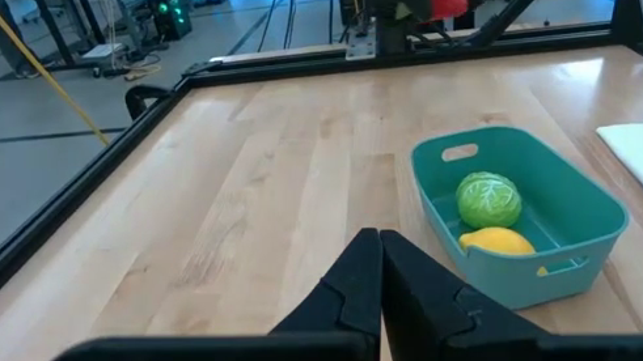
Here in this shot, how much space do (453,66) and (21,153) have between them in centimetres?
307.5

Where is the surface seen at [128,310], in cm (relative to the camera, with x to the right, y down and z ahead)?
(-14.9, 10.1, 33.5)

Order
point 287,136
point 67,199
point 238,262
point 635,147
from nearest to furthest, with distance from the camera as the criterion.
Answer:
point 238,262 → point 635,147 → point 67,199 → point 287,136

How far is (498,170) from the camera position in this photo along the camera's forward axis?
0.377 metres

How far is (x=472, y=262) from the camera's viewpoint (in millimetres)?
263

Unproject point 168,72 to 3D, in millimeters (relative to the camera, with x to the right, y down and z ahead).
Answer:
(-1211, -858, 3413)

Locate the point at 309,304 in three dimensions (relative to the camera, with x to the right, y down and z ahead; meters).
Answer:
(-0.002, 0.020, 0.069)

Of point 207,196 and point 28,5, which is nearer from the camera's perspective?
point 207,196

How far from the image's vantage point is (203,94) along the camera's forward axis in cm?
72.8

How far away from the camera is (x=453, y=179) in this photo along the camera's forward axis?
379 mm

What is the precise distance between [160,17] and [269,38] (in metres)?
1.493

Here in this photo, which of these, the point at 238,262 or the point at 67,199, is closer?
the point at 238,262

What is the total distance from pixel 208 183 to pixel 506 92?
0.401 meters

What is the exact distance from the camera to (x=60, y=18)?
436.0cm

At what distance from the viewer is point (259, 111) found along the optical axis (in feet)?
2.068

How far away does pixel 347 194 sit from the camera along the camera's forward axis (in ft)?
1.379

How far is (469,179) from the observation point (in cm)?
33.5

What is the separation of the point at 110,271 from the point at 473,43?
0.613 meters

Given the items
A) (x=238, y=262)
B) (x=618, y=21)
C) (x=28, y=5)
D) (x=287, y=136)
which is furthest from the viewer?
(x=28, y=5)

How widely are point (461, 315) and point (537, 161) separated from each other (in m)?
0.318

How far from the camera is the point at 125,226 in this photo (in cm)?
43.3

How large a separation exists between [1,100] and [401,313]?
15.903ft

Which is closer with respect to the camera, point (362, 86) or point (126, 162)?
point (126, 162)
